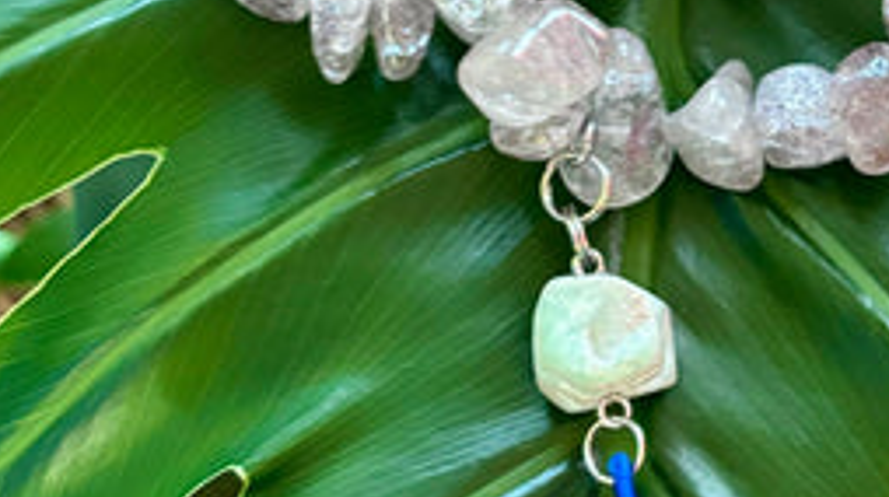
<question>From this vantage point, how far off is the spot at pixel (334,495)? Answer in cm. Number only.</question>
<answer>27.0</answer>
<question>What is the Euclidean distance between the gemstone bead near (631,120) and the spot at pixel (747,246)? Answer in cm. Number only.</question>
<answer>1.7</answer>
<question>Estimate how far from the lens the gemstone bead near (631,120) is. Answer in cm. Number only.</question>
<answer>27.9</answer>
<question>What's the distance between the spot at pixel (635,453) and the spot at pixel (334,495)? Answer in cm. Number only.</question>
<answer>2.8</answer>
